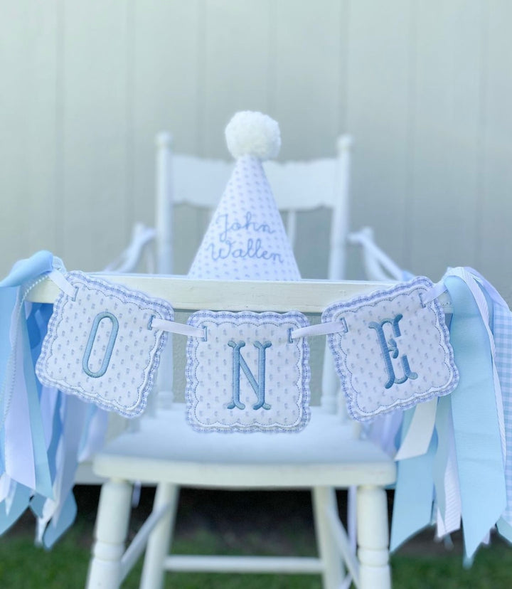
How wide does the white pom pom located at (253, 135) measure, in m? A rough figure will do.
My estimate is 0.07 metres.

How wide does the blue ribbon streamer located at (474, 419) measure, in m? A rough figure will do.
My estimate is 0.04 metres.

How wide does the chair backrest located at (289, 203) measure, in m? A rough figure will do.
My estimate is 0.36 metres.

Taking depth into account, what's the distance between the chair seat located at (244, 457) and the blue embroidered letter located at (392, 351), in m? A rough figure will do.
roughly 0.29 metres

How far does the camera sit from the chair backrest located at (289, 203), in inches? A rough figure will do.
The chair backrest located at (289, 203) sits about 65 inches away.

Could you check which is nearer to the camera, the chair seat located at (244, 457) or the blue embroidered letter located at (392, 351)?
Should be the blue embroidered letter.

